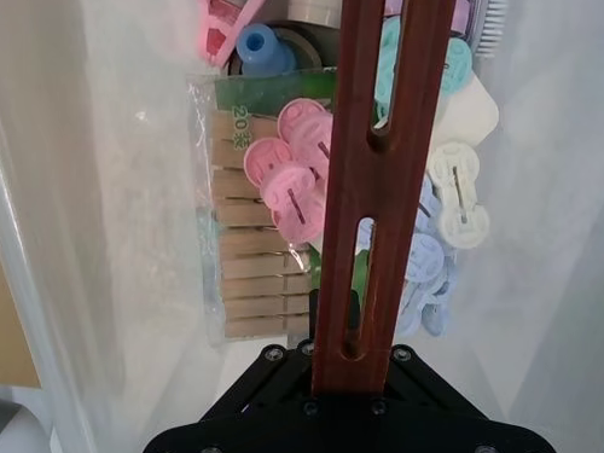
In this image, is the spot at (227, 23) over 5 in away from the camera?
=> Yes
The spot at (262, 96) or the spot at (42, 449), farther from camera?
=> spot at (42, 449)
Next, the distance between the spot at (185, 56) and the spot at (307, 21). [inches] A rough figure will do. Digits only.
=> 2
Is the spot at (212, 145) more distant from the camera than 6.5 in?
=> Yes
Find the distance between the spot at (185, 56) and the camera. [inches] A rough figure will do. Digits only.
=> 9
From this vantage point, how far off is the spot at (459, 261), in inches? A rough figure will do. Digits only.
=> 11
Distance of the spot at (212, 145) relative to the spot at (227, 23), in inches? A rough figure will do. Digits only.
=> 2
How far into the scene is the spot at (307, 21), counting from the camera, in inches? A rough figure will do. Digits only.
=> 8
